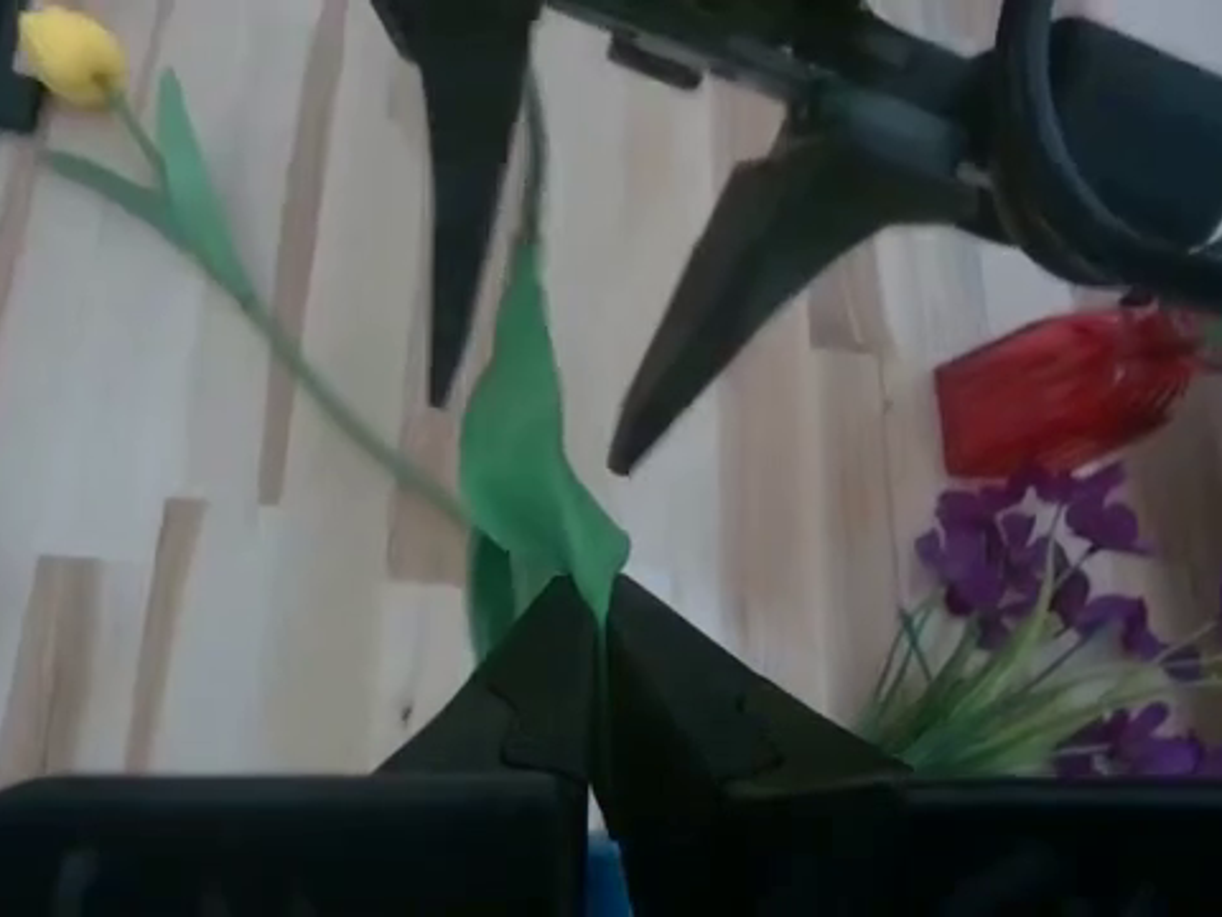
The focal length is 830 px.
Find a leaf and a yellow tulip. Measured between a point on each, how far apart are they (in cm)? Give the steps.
Leaf: at (192, 194), depth ≈ 34.5 cm
Yellow tulip: at (75, 49), depth ≈ 33.8 cm
Gap in the image plane ≈ 7.5 cm
Depth gap = 34.5 - 33.8 = 0.7 cm
Distance = √(gap in the image plane² + depth gap²) = √(7.5² + 0.7²) = 7.5 cm
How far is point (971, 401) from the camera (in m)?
0.347
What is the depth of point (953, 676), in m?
0.330
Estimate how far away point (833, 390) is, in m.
0.363
